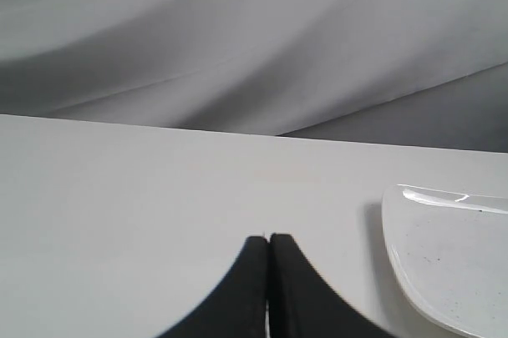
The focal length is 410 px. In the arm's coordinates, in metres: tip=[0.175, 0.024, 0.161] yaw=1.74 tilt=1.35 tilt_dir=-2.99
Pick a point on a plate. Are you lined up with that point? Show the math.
Plate: at (468, 265)
Where the gripper would land if it went straight down: below the picture
Gap right in the picture ≈ 0.206 m
Gap up in the picture ≈ 0.200 m
Picture right, in the arm's axes = (cos(yaw), sin(yaw)) = (cos(1.74), sin(1.74)) = (-0.168, 0.986)
Picture up, in the arm's axes = (-sin(yaw), cos(yaw)) = (-0.986, -0.168)
Move = gap right × picture right + gap up × picture up = 0.206 × (-0.168, 0.986) + 0.200 × (-0.986, -0.168) = (-0.232, 0.170) m
Target = tip + move = (0.175, 0.024) + (-0.232, 0.170) = (-0.057, 0.194) m
Length of the move = √((-0.232)² + 0.170²) = 0.288 m
Lined up (within 0.02 m)? 0.288 ≥ 0.02, so no
